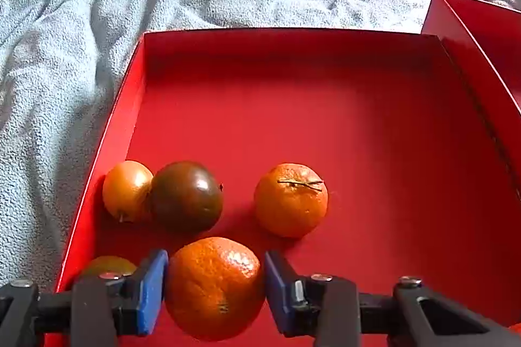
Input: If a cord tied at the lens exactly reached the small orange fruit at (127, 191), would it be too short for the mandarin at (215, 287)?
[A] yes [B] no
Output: [B] no
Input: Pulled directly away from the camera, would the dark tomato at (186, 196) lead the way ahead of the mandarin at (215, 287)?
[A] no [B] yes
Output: [B] yes
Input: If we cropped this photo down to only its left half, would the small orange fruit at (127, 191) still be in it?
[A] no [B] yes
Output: [B] yes
